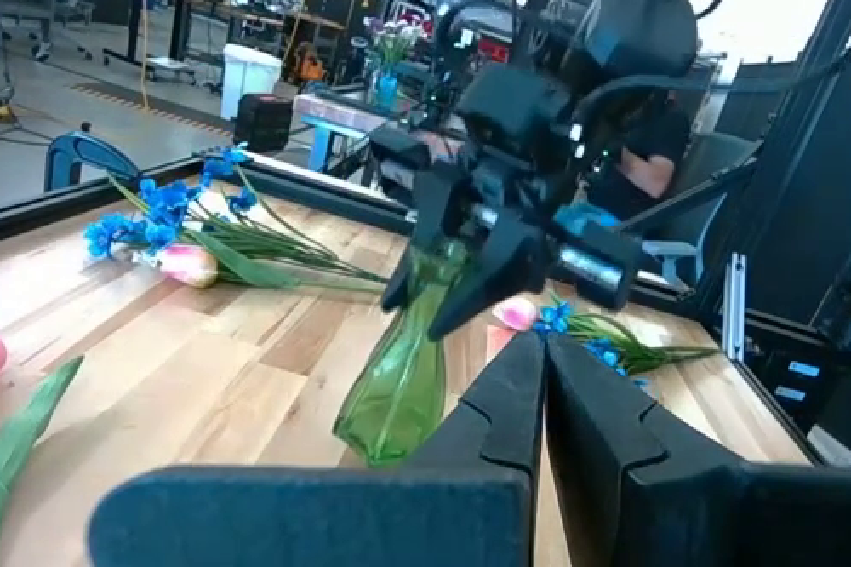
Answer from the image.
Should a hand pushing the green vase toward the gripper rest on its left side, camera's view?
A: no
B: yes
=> B
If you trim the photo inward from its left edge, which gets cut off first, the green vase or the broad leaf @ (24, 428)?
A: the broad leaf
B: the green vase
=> A
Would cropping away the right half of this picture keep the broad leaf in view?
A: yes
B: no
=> A
